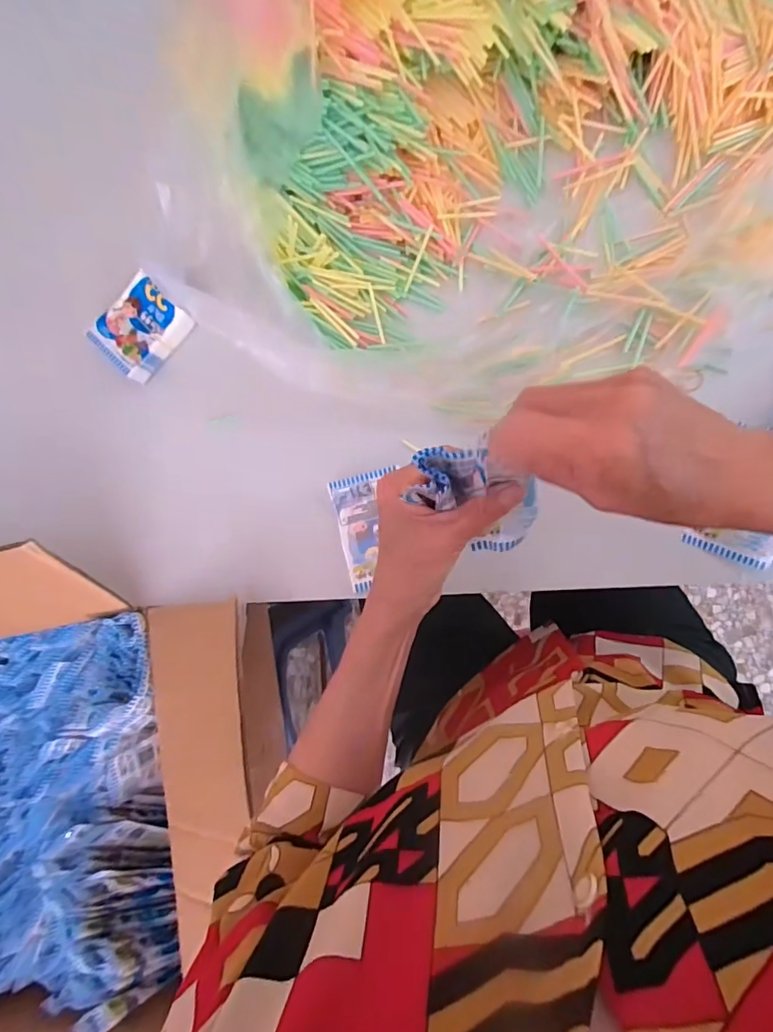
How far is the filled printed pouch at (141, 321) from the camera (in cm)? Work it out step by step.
Edges: (168, 299), (111, 363)
Physical size ≈ 8.4 cm
Size in the image = √((168 - 111)² + (363 - 299)²) = 86 px
Focal length ≈ 490 px
Depth = focal length × physical size / size in the image = 490 × 8.4 / 86 = 47.9 cm
